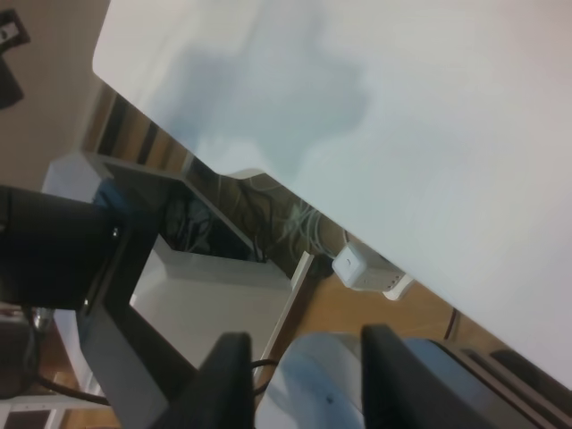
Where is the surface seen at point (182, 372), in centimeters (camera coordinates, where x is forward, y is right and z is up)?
(39.7, -7.4, -11.3)

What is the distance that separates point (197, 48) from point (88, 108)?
2071mm

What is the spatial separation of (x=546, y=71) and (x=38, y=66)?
229.9 centimetres

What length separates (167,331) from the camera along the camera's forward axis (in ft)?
3.65

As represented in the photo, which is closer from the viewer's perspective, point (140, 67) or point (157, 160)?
point (140, 67)

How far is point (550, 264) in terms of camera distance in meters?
0.24

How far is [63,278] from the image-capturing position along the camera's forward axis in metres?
0.45

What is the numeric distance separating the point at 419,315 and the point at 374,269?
0.555ft

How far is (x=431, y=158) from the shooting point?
0.29m

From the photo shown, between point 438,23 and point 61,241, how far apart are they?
32.5 centimetres

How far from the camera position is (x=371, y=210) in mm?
313

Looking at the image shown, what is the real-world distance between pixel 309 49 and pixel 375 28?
5.7 centimetres

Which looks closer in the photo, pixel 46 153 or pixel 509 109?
pixel 509 109

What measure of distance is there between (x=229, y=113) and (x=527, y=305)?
10.88 inches

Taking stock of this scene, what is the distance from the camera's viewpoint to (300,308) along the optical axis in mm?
1300

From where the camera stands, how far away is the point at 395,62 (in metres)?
0.32

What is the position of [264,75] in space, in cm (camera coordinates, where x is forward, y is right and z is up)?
(41.2, -1.5, 10.9)

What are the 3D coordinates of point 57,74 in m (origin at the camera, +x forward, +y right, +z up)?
(2.249, -0.936, 0.592)

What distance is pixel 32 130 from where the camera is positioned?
7.544ft

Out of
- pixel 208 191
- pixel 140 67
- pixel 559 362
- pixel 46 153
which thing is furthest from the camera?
pixel 46 153

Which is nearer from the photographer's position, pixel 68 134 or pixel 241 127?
pixel 241 127

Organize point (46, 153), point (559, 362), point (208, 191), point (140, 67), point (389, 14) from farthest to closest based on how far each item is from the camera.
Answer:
point (46, 153) → point (208, 191) → point (140, 67) → point (389, 14) → point (559, 362)

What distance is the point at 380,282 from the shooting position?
3.392ft
